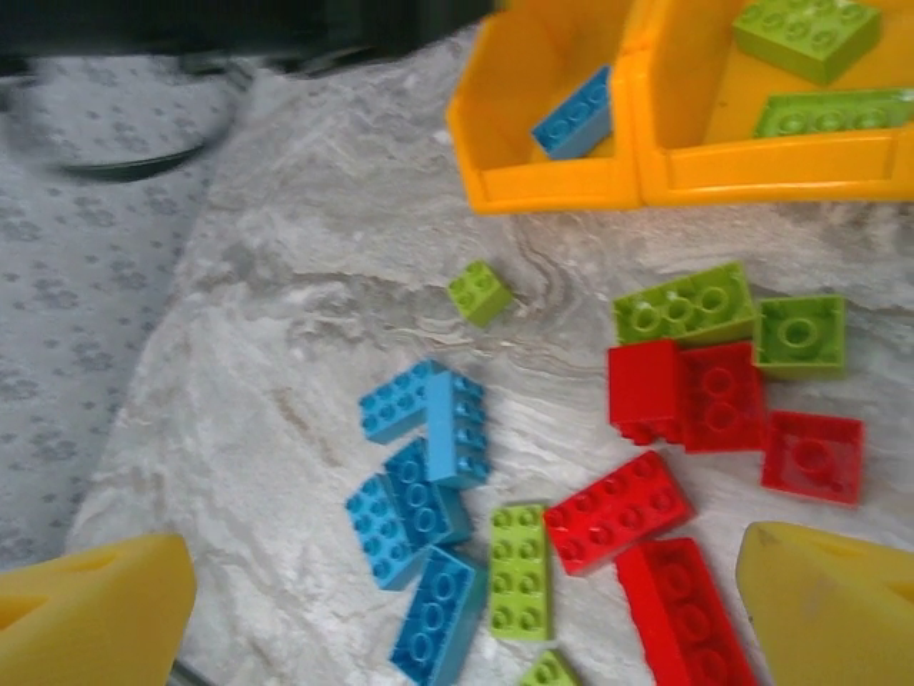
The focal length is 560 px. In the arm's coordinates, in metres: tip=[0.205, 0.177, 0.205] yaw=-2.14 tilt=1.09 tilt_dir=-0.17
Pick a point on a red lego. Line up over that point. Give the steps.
Red lego: at (636, 500)
Spot straight below the gripper: (745, 610)
Gap right in the picture ≈ -0.030 m
Gap up in the picture ≈ 0.046 m
Picture right, in the arm's axes = (cos(yaw), sin(yaw)) = (cos(-2.14), sin(-2.14)) = (-0.539, -0.842)
Picture up, in the arm's axes = (-sin(yaw), cos(yaw)) = (0.842, -0.539)
Move = gap right × picture right + gap up × picture up = -0.030 × (-0.539, -0.842) + 0.046 × (0.842, -0.539) = (0.055, 0.000) m
Goal = tip + move = (0.205, 0.177) + (0.055, 0.000) = (0.260, 0.177) m
Distance to move = √(0.055² + 0.000²) = 0.055 m
Lined up already (within 0.02 m)? 0.055 ≥ 0.02, so no
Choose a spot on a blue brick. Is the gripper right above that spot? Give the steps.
Blue brick: at (439, 628)
Spot straight below the gripper: (745, 610)
Gap right in the picture ≈ -0.142 m
Gap up in the picture ≈ -0.002 m
Picture right, in the arm's axes = (cos(yaw), sin(yaw)) = (cos(-2.14), sin(-2.14)) = (-0.539, -0.842)
Picture up, in the arm's axes = (-sin(yaw), cos(yaw)) = (0.842, -0.539)
Move = gap right × picture right + gap up × picture up = -0.142 × (-0.539, -0.842) + (-0.002) × (0.842, -0.539) = (0.075, 0.121) m
Goal = tip + move = (0.205, 0.177) + (0.075, 0.121) = (0.280, 0.298) m
Distance to move = √(0.075² + 0.121²) = 0.142 m
Lined up (within 0.02 m)? 0.142 ≥ 0.02, so no
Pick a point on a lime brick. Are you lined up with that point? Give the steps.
Lime brick: at (814, 39)
Spot straight below the gripper: (745, 610)
Gap right in the picture ≈ 0.104 m
Gap up in the picture ≈ 0.248 m
Picture right, in the arm's axes = (cos(yaw), sin(yaw)) = (cos(-2.14), sin(-2.14)) = (-0.539, -0.842)
Picture up, in the arm's axes = (-sin(yaw), cos(yaw)) = (0.842, -0.539)
Move = gap right × picture right + gap up × picture up = 0.104 × (-0.539, -0.842) + 0.248 × (0.842, -0.539) = (0.153, -0.221) m
Goal = tip + move = (0.205, 0.177) + (0.153, -0.221) = (0.358, -0.044) m
Distance to move = √(0.153² + (-0.221)²) = 0.269 m
Lined up (within 0.02 m)? 0.269 ≥ 0.02, so no
